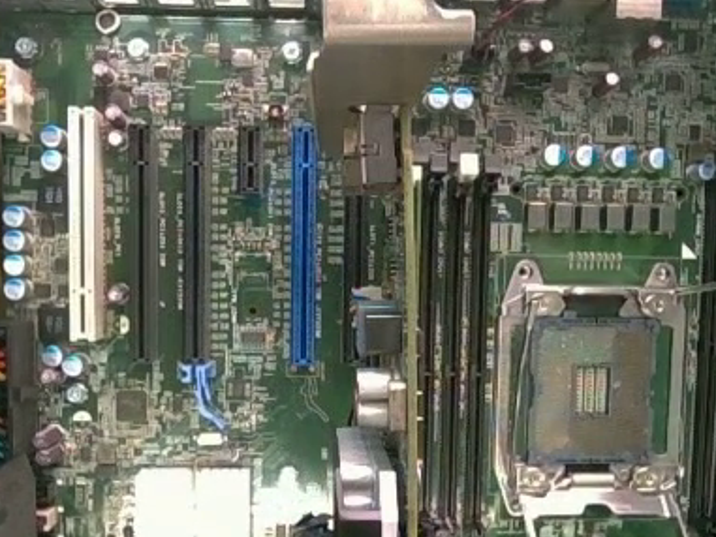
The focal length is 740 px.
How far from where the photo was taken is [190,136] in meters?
0.283

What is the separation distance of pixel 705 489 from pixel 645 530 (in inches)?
1.15

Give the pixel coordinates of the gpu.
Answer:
(367, 504)

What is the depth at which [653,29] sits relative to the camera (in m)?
0.299

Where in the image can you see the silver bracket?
(376, 14)

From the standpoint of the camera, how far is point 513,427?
0.962 ft

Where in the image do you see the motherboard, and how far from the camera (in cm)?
(245, 429), 28.7 cm

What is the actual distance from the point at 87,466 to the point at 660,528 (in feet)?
0.768

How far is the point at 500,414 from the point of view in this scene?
0.294 metres

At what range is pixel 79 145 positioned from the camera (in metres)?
0.271

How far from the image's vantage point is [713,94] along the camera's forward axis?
0.991 feet

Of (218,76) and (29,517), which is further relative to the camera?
(218,76)

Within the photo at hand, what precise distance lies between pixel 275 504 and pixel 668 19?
9.68 inches

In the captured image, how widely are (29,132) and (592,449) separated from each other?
0.252 meters

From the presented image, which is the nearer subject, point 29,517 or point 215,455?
point 29,517

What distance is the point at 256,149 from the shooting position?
283mm

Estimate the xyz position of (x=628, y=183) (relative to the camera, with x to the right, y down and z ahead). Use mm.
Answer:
(107, -33, 298)

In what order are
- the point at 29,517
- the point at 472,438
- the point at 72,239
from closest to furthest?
the point at 29,517, the point at 72,239, the point at 472,438

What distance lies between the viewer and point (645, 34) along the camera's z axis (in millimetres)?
296

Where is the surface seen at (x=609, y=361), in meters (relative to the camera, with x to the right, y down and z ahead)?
(0.101, 0.038, 0.297)
